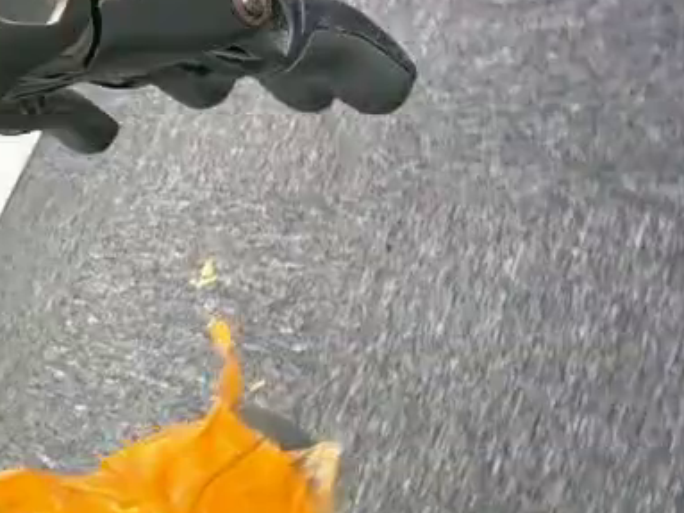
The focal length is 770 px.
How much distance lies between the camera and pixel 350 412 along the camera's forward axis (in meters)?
0.75

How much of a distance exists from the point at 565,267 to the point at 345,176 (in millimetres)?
286

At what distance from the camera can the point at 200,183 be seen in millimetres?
1039

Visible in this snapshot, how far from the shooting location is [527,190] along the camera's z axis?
0.75 m

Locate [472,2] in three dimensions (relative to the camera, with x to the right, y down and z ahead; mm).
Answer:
(140, -281, 896)

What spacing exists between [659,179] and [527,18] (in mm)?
250

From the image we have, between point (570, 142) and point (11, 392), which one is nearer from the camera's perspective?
point (570, 142)

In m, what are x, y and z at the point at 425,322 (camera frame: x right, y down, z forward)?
(0.077, 0.064, 0.749)

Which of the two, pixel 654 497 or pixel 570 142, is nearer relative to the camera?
pixel 654 497

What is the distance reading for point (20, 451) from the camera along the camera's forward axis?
1.01 metres

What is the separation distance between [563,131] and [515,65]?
107 millimetres

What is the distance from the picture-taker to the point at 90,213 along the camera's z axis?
1.17 metres

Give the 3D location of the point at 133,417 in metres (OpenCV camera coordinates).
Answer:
(-0.261, 0.201, 0.922)

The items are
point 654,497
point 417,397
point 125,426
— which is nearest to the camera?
point 654,497

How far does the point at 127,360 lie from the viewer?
3.201ft

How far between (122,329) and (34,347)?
20.1 cm

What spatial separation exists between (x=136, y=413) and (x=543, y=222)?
522 mm

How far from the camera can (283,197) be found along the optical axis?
36.90 inches

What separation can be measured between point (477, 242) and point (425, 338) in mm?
105

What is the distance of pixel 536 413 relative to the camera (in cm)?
65.3

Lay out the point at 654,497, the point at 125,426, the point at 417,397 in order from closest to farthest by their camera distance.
the point at 654,497 → the point at 417,397 → the point at 125,426

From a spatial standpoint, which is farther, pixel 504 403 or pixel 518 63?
pixel 518 63

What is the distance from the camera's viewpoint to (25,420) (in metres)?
1.04
